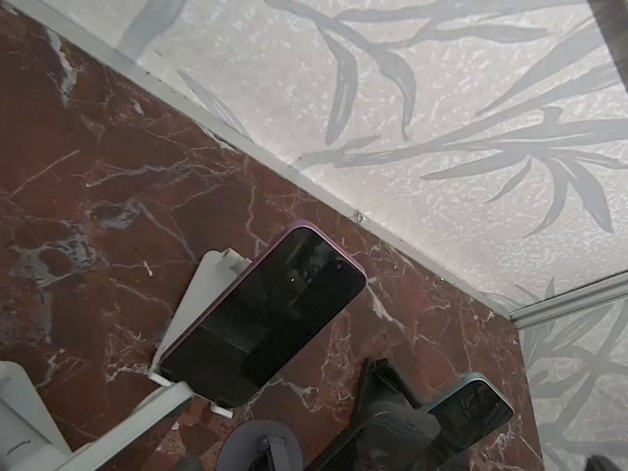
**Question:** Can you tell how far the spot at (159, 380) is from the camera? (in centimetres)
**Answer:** The spot at (159, 380) sits about 32.1 centimetres away.

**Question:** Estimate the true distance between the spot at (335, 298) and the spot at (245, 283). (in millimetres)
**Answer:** Close to 62 millimetres.

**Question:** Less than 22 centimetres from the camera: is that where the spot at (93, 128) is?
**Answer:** No.

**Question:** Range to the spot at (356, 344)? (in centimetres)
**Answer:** 49.2 centimetres or so.

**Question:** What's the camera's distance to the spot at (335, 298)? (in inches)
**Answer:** Its depth is about 12.2 inches.

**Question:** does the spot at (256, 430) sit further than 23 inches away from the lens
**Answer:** No.

